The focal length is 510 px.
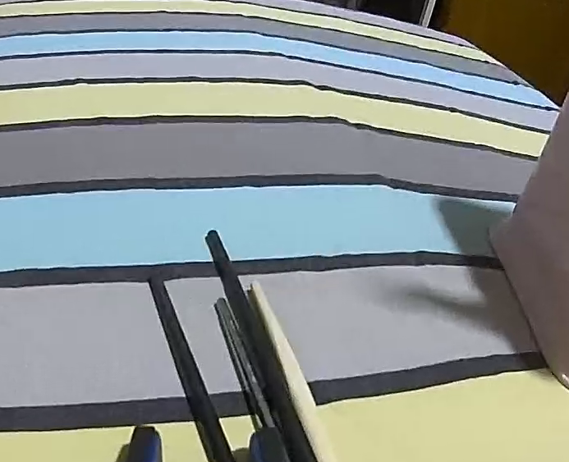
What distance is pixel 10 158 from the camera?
19.6 cm

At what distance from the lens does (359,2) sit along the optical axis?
1.492m

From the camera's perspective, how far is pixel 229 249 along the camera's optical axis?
0.179m

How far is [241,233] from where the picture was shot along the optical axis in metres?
0.188

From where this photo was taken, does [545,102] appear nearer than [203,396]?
No

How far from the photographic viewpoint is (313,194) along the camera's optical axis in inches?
8.58

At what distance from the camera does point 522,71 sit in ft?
5.210

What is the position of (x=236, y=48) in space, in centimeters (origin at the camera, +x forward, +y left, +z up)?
(34.4, 3.0, 13.0)

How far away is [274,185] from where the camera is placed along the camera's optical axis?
0.216 m

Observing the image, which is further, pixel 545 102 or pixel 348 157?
pixel 545 102

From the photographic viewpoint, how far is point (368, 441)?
133mm

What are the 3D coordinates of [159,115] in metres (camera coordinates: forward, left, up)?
(0.245, 0.061, 0.059)

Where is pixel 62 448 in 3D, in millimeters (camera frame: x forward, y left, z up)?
(110, 55, -54)

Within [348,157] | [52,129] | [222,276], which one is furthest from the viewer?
[348,157]

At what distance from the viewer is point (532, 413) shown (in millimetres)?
155

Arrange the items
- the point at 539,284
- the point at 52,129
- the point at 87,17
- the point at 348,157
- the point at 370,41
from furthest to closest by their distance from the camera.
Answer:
the point at 370,41 > the point at 87,17 > the point at 348,157 > the point at 52,129 > the point at 539,284

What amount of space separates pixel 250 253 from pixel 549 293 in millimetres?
121

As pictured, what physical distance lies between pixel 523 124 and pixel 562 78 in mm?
1632

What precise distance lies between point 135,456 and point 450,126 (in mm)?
296

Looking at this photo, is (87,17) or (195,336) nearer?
(195,336)

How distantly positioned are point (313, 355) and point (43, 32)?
31.1 centimetres

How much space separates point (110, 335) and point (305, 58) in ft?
0.899

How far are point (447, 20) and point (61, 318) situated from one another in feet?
4.970
